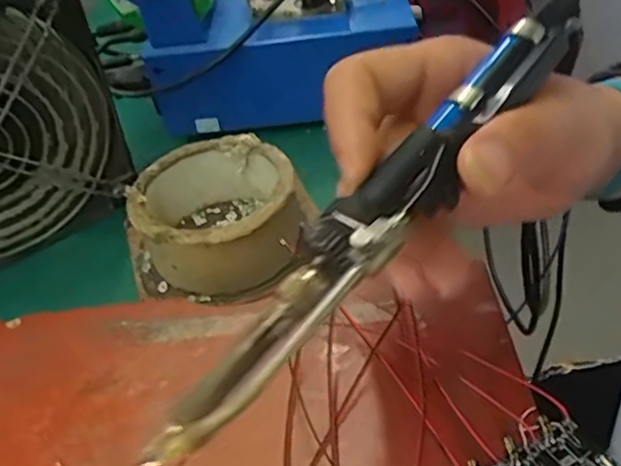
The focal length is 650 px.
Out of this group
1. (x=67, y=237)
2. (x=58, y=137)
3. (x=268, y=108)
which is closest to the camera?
(x=58, y=137)

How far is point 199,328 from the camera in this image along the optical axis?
0.289 metres

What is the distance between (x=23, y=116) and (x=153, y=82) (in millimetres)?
108

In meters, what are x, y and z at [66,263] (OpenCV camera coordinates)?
(-0.153, 0.019, 0.426)

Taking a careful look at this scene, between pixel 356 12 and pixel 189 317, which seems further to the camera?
pixel 356 12

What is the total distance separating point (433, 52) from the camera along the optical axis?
222 mm

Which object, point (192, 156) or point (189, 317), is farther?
point (192, 156)

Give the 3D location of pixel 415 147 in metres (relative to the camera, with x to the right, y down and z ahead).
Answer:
(0.033, -0.027, 0.204)

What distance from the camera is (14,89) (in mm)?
339

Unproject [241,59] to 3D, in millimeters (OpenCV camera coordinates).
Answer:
(-48, -122, 465)

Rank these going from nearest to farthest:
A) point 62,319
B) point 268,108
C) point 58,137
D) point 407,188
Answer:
point 407,188 → point 62,319 → point 58,137 → point 268,108

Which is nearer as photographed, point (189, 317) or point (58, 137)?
point (189, 317)

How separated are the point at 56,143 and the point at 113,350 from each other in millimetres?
141

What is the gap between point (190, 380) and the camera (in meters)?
0.270

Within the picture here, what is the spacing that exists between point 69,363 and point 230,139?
15.5 cm

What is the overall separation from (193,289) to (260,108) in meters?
0.204

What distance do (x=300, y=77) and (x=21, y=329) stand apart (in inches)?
11.77

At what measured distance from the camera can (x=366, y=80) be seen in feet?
0.704

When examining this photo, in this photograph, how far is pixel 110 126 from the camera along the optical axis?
1.266ft

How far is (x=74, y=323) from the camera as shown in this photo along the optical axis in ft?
0.986

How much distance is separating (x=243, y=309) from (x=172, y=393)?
0.158 ft

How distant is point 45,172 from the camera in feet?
1.227

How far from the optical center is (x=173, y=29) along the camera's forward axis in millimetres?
413
